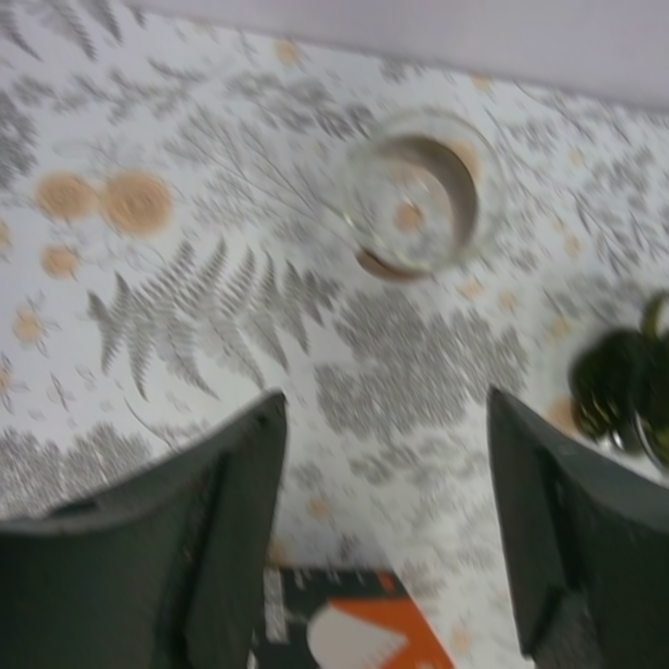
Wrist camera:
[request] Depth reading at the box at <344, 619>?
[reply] 0.296 m
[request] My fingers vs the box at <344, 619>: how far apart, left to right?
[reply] left 0.024 m
